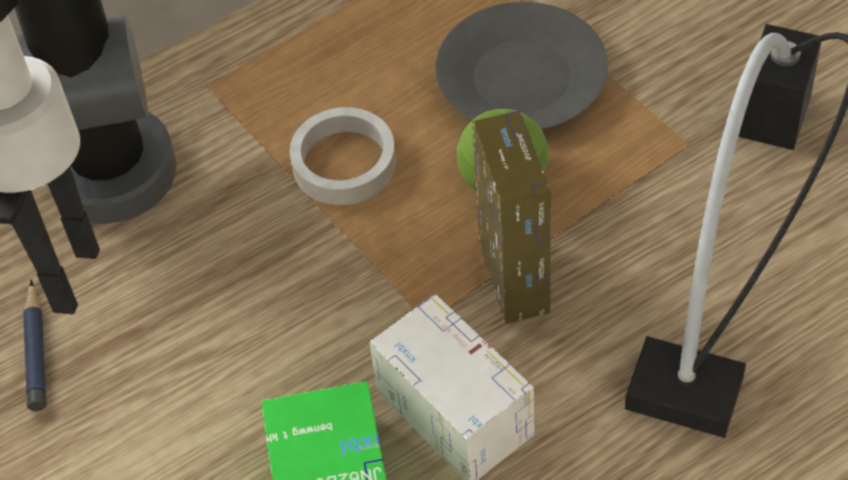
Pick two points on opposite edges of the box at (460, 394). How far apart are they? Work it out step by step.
True span ≈ 14.0 cm
Edges: (392, 325), (514, 449)
Span in pixels = √((514 - 392)² + (449 - 325)²) = 174 px
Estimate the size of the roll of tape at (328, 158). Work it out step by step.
True span ≈ 9.4 cm
Edges: (292, 166), (393, 146)
Span in pixels = √((393 - 292)² + (166 - 146)²) = 103 px
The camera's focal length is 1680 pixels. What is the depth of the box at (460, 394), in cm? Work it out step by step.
Distance from the camera = focal length × true span / span in pixels = 1680 × 14.0 / 174 = 135.2 cm
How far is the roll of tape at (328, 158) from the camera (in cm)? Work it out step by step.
Distance from the camera = focal length × true span / span in pixels = 1680 × 9.4 / 103 = 153.3 cm
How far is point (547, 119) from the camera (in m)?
1.545
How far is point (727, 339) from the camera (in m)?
1.414
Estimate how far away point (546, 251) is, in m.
1.362
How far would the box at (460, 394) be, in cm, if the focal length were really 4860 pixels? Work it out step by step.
Distance from the camera = focal length × true span / span in pixels = 4860 × 14.0 / 174 = 391.0 cm
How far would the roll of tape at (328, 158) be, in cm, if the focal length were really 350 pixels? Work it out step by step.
Distance from the camera = focal length × true span / span in pixels = 350 × 9.4 / 103 = 31.9 cm
